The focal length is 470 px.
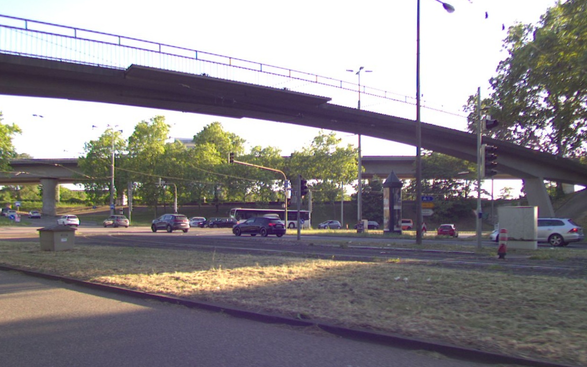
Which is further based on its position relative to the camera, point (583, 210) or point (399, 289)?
point (583, 210)

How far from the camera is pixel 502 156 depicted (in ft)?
106

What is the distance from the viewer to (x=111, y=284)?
9.13 metres

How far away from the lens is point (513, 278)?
392 inches

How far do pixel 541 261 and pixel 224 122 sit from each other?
640 inches

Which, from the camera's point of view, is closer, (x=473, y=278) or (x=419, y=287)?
(x=419, y=287)

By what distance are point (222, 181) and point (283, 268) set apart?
68.7 metres

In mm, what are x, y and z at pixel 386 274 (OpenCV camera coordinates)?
(2070, 1982, 10443)

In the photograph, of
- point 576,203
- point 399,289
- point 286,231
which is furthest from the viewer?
point 576,203

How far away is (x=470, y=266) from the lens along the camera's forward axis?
12415 millimetres

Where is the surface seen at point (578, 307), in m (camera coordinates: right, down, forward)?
(4.00, 1.70, 6.62)

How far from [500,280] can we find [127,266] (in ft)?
31.5

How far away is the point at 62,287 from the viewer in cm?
949

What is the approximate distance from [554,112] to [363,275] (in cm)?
4377

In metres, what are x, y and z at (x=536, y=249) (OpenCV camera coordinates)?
(7.94, 2.10, 15.45)

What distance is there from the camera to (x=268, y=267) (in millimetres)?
12121

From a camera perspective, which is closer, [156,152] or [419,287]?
[419,287]

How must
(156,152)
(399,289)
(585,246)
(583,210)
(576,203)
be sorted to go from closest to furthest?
(399,289)
(585,246)
(583,210)
(576,203)
(156,152)

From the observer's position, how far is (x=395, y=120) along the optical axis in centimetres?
2536

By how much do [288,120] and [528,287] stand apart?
1587 cm

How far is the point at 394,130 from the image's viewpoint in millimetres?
26252

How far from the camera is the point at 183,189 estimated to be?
257ft

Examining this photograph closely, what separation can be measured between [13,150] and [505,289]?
76.6m
